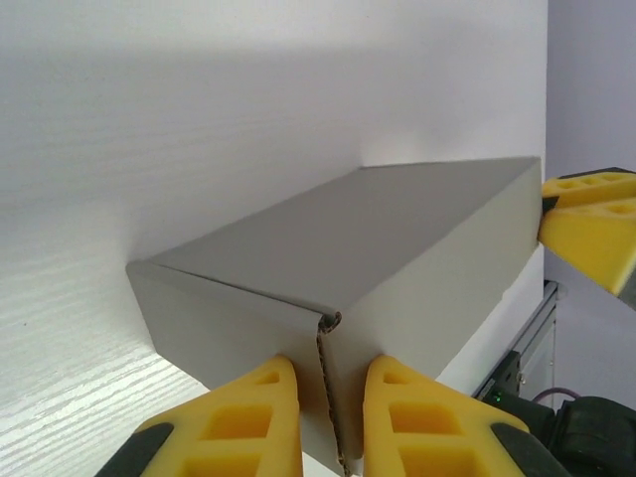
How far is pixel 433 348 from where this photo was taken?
0.117 m

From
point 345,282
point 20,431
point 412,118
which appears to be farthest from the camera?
point 412,118

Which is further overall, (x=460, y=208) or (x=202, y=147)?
(x=202, y=147)

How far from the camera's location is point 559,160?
59.2cm

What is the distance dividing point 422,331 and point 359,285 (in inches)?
1.19

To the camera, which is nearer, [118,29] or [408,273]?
[408,273]

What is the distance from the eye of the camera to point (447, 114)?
12.80 inches

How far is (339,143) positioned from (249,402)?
0.182 m

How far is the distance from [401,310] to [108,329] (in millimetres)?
109

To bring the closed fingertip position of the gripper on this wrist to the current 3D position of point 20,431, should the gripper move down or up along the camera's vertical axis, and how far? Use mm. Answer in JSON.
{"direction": "down", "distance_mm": 29}

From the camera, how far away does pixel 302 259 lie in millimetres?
116

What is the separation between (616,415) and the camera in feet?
1.094

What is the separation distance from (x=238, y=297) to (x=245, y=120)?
0.347 ft

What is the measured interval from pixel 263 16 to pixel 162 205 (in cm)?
10.2

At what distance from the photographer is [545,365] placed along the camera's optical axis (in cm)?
63.5

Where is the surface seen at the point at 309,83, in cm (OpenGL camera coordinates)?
(-0.3, 8.3, -20.8)

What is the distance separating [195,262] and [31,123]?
67mm

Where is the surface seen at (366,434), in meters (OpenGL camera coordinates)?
(0.008, -0.032, -0.062)

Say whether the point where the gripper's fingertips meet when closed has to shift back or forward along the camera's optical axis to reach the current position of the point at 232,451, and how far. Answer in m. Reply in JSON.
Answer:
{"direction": "back", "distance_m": 0.035}

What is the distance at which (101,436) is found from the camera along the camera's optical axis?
0.145 meters

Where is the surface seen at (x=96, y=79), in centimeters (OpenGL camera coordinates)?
(-7.5, 5.5, -13.3)

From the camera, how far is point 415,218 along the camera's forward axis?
0.439ft

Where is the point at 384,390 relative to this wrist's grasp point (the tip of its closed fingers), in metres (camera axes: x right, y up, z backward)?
(0.011, 0.006, 0.019)

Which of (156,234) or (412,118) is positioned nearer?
(156,234)

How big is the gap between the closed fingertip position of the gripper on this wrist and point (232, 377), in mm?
35

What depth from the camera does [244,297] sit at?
0.331 ft

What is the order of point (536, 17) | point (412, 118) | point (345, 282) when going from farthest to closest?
point (536, 17) → point (412, 118) → point (345, 282)
